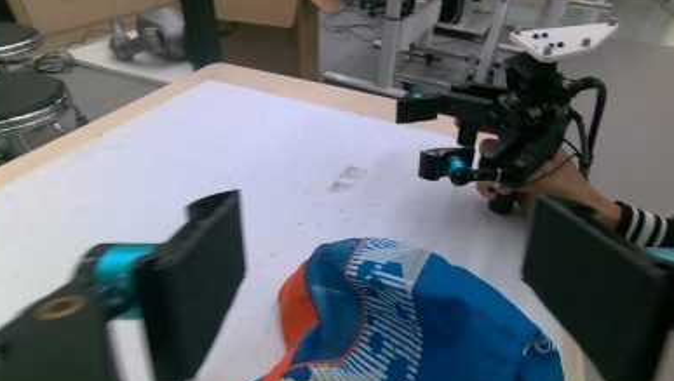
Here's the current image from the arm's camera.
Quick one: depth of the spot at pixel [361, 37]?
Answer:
2.920 metres.
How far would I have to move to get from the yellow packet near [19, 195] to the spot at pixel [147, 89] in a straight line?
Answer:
I'd need a view that shows the yellow packet, and this one doesn't.
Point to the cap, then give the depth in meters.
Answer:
[413, 333], 0.203 metres
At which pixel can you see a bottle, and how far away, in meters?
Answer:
I can't find the bottle in this picture.
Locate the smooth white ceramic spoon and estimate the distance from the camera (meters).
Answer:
I can't tell, because I don't see any smooth white ceramic spoon.
